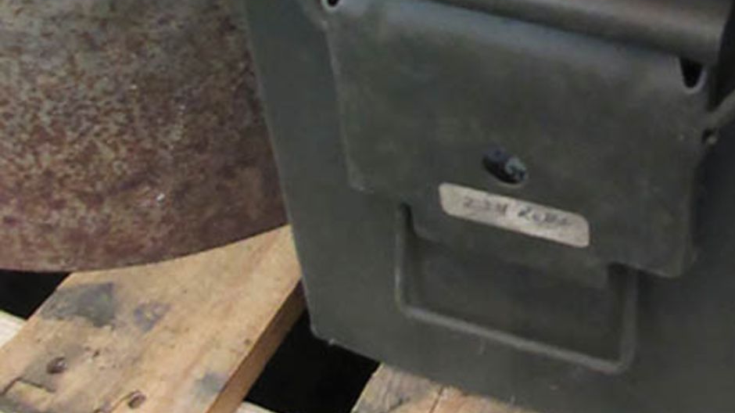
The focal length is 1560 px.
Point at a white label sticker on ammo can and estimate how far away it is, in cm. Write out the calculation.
Location: (515, 215)
Edges: (439, 194), (590, 236)
Apparent span = sqrt((590 - 439)^2 + (236 - 194)^2) = 157 px
True span: about 4.6 cm
Distance = focal length * true span / apparent span = 1560 * 4.6 / 157 = 45.7 cm
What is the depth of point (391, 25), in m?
0.427
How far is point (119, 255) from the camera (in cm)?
61.5
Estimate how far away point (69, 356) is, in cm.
58.2
